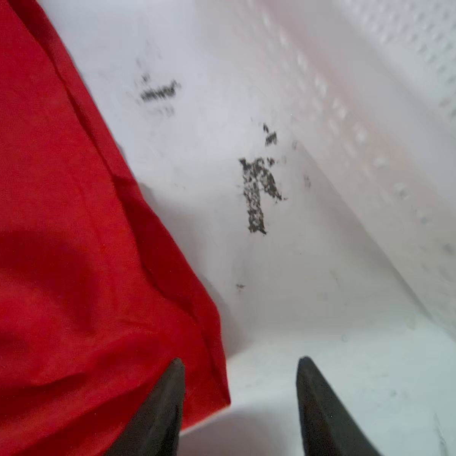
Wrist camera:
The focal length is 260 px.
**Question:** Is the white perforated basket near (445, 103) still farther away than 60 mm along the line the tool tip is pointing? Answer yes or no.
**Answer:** yes

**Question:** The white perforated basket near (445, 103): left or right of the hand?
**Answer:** Pretty sure it's right.

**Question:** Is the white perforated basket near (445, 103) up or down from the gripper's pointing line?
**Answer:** Shift up.

